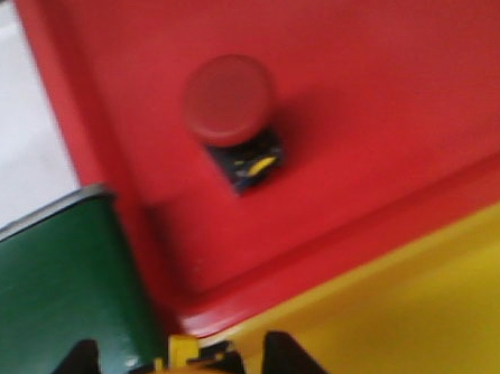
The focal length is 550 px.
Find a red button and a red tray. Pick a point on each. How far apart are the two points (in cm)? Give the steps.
Red button: at (229, 99), depth: about 22.5 cm
Red tray: at (406, 74), depth: about 29.3 cm
Difference across the image: about 10.4 cm
Depth difference = 29.3 - 22.5 = 6.8 cm
Distance = sqrt(difference across the image^2 + depth difference^2) = sqrt(10.4^2 + 6.8^2) = 12.4 cm
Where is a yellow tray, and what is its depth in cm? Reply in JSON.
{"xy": [425, 332], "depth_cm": 26.1}
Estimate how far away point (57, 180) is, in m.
0.317
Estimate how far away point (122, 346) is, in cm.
21.7
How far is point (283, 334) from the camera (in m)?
0.111
